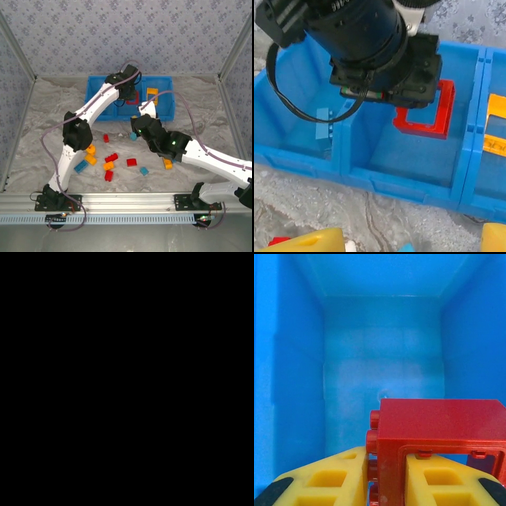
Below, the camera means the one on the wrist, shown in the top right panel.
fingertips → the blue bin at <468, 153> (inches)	8.4
